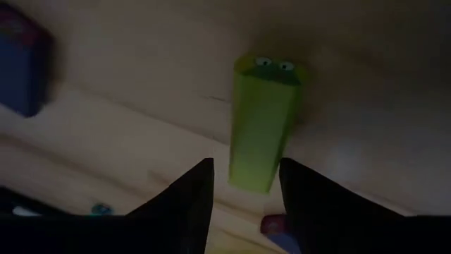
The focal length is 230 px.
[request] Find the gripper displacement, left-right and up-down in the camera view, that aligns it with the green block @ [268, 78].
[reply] 0.4 centimetres right; 4.5 centimetres up
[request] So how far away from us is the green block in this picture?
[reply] approx. 7.8 centimetres
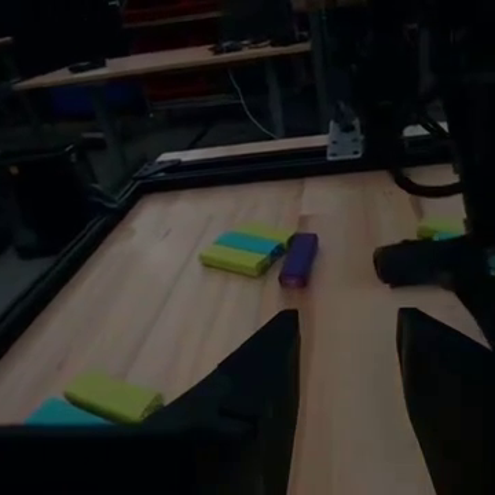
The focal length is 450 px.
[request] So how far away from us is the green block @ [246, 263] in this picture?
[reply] approx. 44.0 centimetres
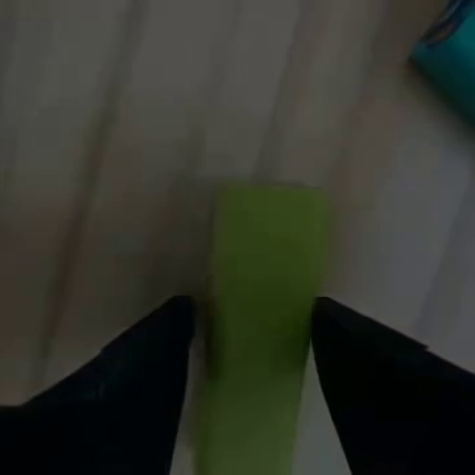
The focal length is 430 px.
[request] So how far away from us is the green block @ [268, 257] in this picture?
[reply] approx. 9.3 centimetres
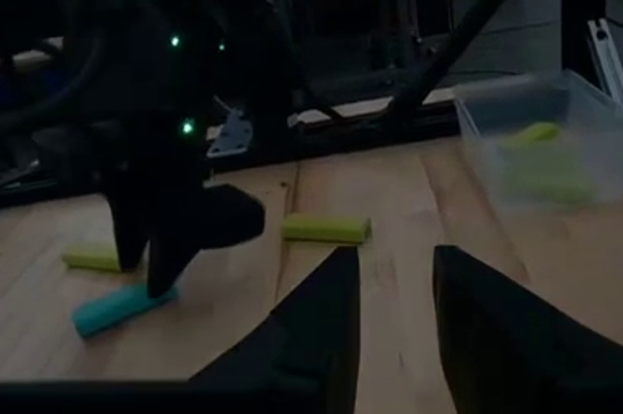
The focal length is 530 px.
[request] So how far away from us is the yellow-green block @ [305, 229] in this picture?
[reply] approx. 46.0 centimetres
